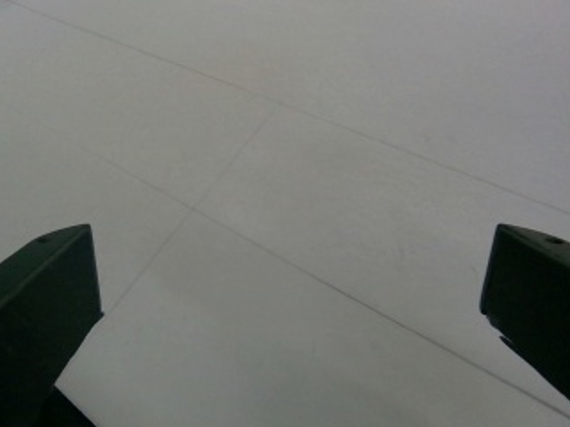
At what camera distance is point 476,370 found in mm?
171

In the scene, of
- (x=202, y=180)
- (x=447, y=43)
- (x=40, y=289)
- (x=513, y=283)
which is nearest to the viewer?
(x=40, y=289)

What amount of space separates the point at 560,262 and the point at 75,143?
0.862 ft

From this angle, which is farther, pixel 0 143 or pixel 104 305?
pixel 0 143

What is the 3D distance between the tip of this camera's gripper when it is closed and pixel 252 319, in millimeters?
86

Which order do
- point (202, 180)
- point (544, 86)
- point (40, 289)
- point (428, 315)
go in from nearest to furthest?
point (40, 289)
point (428, 315)
point (202, 180)
point (544, 86)

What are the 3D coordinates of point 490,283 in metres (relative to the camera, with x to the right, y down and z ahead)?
(0.046, 0.016, 0.092)

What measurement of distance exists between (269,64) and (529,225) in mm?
187

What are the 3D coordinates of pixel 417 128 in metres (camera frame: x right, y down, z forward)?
(0.078, -0.051, 0.238)

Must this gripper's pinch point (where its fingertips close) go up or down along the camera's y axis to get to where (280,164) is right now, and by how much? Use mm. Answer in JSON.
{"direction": "up", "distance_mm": 35}

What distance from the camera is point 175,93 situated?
0.27 m

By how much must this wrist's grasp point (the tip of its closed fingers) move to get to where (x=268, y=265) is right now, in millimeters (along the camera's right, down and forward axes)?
(-8, 20, 86)

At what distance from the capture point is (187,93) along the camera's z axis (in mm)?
266

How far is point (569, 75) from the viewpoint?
0.828 ft

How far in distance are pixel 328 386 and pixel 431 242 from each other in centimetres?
8.8

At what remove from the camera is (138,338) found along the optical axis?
182mm

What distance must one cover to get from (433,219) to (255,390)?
123mm

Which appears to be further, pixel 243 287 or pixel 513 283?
pixel 243 287

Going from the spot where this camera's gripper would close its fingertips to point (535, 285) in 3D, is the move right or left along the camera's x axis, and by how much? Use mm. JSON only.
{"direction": "right", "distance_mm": 50}

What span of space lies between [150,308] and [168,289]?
1.3 centimetres

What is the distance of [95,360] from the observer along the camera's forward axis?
0.583ft

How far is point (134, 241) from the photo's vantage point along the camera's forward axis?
0.21m

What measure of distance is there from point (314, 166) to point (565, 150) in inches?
5.40

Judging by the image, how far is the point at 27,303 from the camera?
6.1cm

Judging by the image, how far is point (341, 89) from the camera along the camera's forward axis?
0.26 meters

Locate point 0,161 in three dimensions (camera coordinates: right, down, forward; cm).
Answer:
(-19.1, -3.5, 24.3)

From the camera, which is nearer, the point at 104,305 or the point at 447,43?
the point at 104,305
